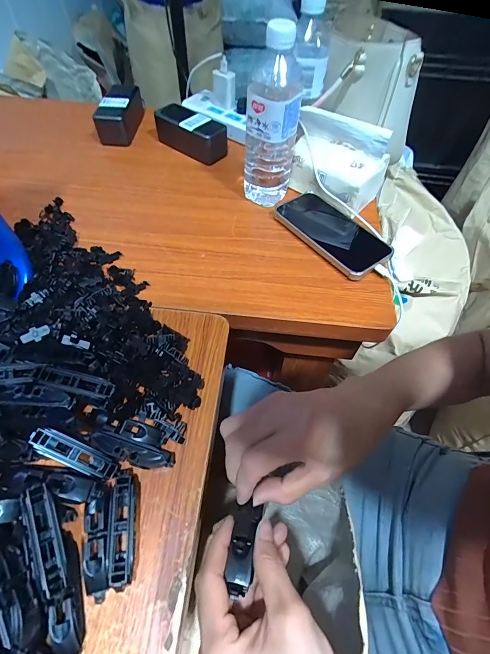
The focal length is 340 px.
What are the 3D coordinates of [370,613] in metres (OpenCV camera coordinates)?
(0.135, 0.309, 0.362)

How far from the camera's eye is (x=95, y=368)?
0.328 m

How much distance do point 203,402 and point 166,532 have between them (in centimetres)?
11.5

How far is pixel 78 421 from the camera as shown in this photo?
298 millimetres

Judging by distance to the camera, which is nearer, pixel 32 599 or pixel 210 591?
pixel 210 591

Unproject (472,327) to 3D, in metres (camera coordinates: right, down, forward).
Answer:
(0.572, 0.002, 0.846)

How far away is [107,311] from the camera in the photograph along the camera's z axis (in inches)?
14.06

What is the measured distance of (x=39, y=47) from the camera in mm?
839

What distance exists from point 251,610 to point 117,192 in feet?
1.778

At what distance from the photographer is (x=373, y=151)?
0.455 metres

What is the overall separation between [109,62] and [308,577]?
5.606 ft

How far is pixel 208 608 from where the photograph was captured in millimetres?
183

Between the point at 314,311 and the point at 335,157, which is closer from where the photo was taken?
the point at 314,311

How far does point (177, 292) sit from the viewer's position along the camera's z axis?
0.422m

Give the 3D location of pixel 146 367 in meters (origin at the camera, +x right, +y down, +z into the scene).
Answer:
(-0.096, 0.040, 0.330)

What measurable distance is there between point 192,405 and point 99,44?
1557mm

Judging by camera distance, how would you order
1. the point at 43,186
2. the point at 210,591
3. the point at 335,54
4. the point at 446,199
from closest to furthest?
1. the point at 210,591
2. the point at 335,54
3. the point at 43,186
4. the point at 446,199

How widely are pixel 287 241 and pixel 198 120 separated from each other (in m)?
0.265

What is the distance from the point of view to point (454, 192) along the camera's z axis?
108.2 cm

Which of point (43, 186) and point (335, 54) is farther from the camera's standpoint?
point (43, 186)

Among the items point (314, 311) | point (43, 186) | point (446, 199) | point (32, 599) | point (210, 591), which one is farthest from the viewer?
point (446, 199)

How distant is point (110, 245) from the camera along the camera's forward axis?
459 mm

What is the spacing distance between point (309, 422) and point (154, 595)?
0.608ft
